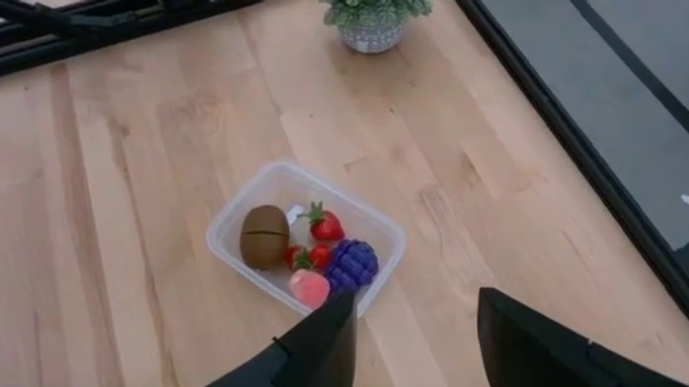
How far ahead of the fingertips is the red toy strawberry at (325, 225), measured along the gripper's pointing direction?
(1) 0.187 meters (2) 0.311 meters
2

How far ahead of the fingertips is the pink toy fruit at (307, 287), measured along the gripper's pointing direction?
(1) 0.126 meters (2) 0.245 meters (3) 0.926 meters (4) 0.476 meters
2

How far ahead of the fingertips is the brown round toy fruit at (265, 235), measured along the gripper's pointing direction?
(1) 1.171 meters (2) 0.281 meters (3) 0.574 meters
2

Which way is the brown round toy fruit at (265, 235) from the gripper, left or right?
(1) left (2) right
1

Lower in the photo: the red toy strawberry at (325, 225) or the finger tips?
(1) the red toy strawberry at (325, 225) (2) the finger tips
2

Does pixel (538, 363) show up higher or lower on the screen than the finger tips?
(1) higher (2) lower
2

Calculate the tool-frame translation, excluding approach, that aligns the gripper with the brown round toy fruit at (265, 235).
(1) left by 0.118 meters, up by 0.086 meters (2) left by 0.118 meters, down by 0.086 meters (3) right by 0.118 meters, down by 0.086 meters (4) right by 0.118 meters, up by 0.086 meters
2

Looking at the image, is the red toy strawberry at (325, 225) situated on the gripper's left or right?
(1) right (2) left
2

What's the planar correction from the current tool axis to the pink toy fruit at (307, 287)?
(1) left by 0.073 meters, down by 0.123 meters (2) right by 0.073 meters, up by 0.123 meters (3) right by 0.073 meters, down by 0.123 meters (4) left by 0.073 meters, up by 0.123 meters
1

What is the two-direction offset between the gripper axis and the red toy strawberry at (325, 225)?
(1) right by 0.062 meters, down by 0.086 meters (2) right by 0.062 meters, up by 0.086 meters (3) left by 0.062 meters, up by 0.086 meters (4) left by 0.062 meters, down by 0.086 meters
4

